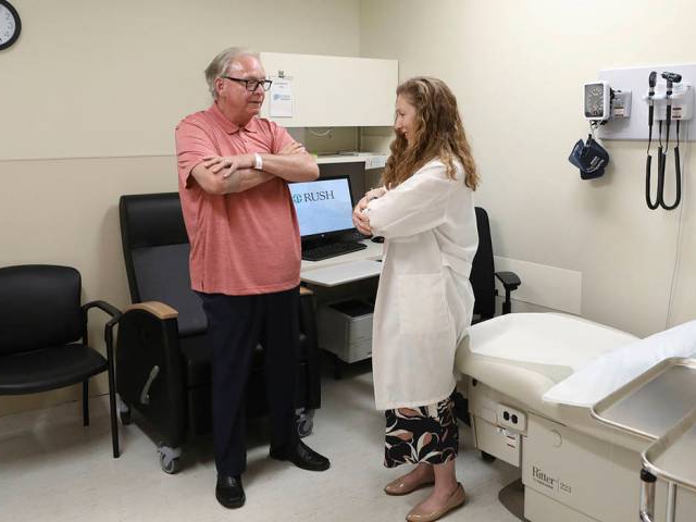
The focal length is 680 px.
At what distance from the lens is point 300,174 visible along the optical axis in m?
2.41

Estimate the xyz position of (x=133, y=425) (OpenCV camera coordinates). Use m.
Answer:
(-0.97, 0.75, 3.11)

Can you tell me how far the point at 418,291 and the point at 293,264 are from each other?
0.50 m

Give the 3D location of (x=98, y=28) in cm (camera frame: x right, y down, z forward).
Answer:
(-113, -105, 310)

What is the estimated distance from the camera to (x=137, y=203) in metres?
3.12

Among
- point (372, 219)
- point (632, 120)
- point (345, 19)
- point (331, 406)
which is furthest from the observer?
point (345, 19)

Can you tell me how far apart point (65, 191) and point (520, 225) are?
2102mm

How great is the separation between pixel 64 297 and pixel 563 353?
207 cm

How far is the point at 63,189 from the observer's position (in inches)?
123

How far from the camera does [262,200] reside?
94.2 inches

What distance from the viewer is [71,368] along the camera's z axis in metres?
2.67

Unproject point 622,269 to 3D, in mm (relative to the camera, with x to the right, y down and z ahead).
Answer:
(1130, 34, 2781)

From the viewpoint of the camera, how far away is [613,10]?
2.66 metres

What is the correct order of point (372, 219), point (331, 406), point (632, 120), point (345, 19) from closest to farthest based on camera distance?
point (372, 219) < point (632, 120) < point (331, 406) < point (345, 19)

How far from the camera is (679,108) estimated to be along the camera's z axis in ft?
8.04

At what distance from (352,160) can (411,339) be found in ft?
5.48

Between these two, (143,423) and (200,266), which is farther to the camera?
(143,423)

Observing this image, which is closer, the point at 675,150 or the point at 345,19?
the point at 675,150

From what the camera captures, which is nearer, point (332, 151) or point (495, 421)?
point (495, 421)

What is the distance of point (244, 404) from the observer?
98.9 inches

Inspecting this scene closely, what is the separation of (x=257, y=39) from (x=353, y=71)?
0.53m

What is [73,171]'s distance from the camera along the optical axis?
3136 mm

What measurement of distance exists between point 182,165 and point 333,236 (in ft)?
4.58
